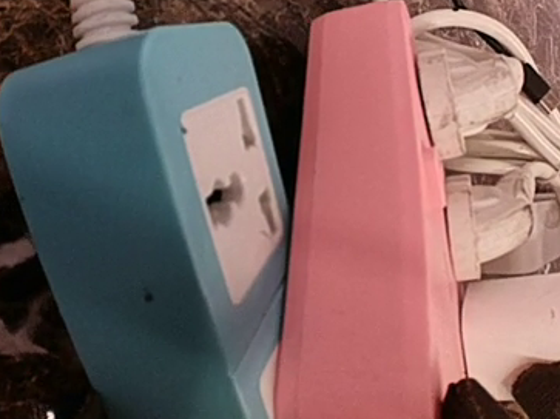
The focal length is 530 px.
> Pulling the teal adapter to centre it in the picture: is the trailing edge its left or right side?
left
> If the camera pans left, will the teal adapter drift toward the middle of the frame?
yes
